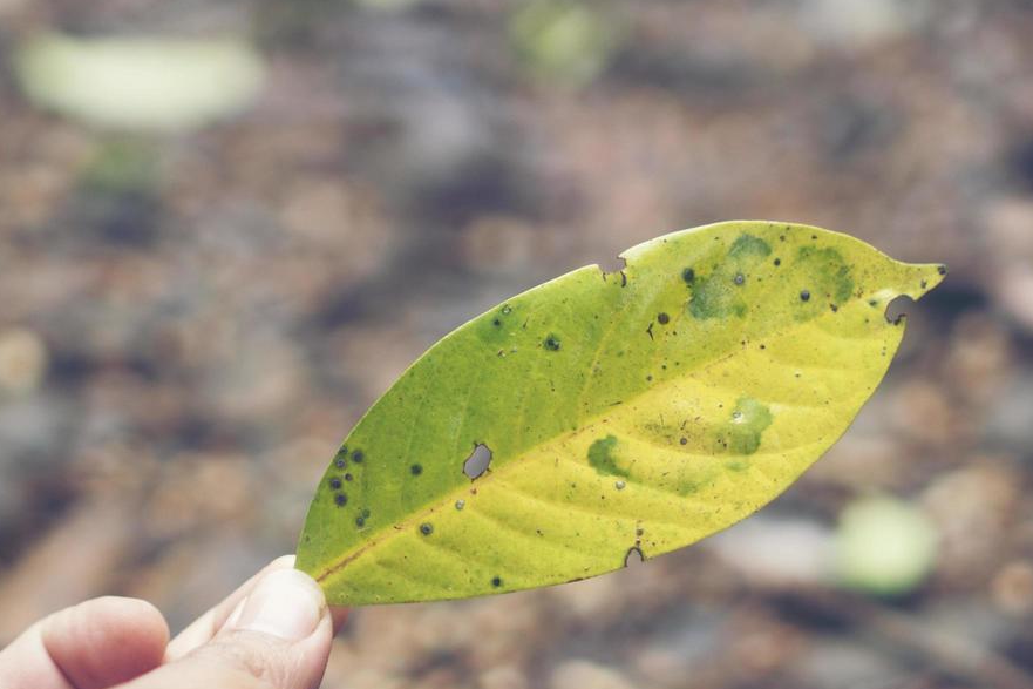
Can you estimate how wide the leaf seen at (609,414) actually is, in metres? No need to be exact.
=> roughly 0.06m
How long would the leaf seen at (609,414) be if I held it up to a ruler, in metres? No need to be exact.
=> Maybe 0.14m.
The leaf seen at (609,414) is how far from the camera, in metres? No need to be exact.
=> 0.29m from the camera.
